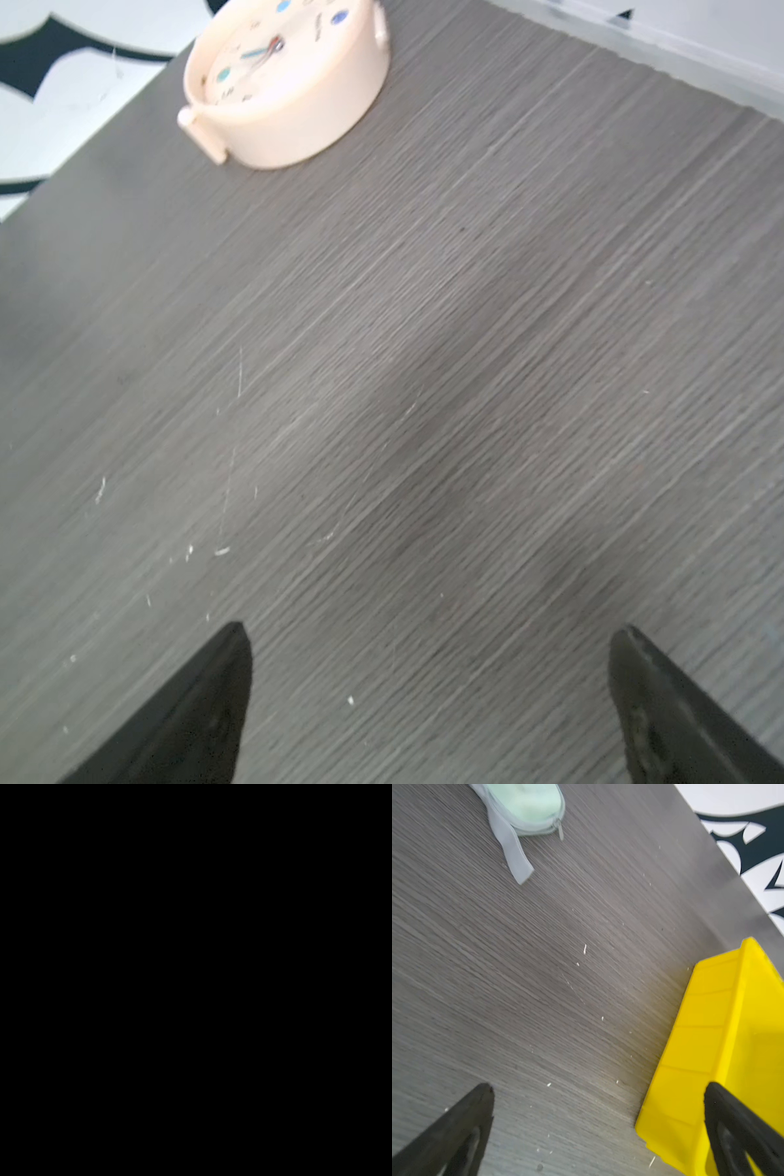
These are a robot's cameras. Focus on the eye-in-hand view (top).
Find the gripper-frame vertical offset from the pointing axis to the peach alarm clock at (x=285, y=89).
0.117 m up
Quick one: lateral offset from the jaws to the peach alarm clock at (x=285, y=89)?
0.077 m left
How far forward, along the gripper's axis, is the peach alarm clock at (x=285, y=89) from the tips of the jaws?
Roughly 0.214 m
